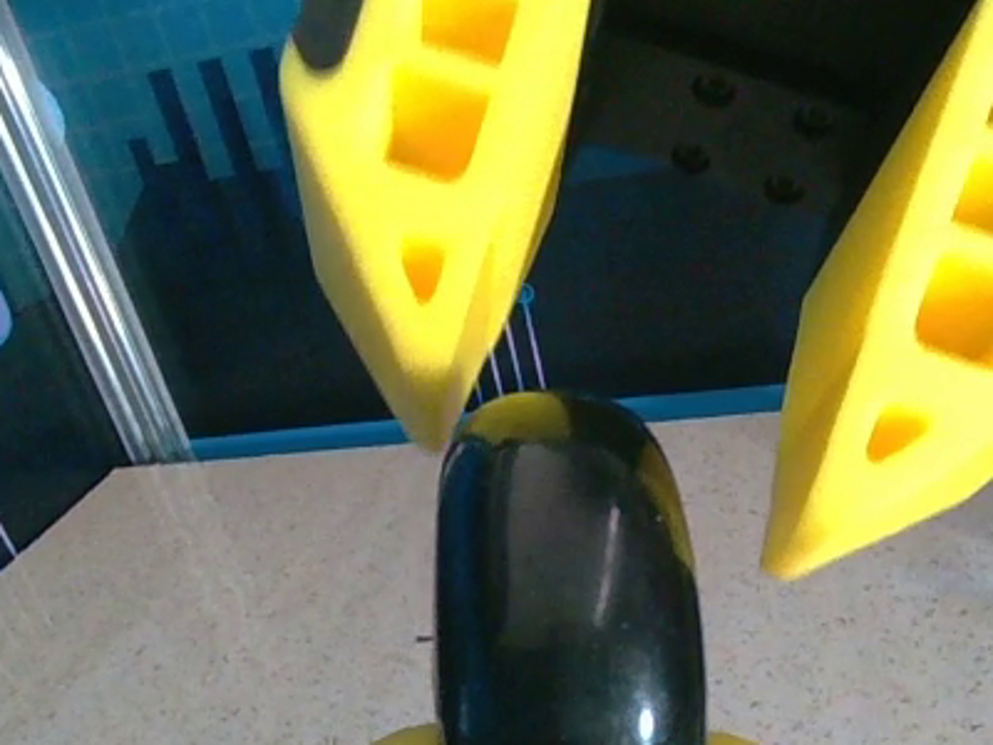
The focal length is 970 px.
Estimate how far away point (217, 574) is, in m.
0.643
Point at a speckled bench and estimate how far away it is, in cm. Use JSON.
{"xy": [142, 669], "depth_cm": 56.2}
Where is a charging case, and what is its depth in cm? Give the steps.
Position in the image: (567, 641)
Edge pixels: (437, 688), (702, 678)
Size in the image = sqrt((702 - 437)^2 + (688 - 678)^2) = 265 px
Physical size ≈ 1.8 cm
Depth = focal length * physical size / size in the image = 970 * 1.8 / 265 = 6.6 cm
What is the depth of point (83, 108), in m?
0.743
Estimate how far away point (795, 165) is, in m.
0.153
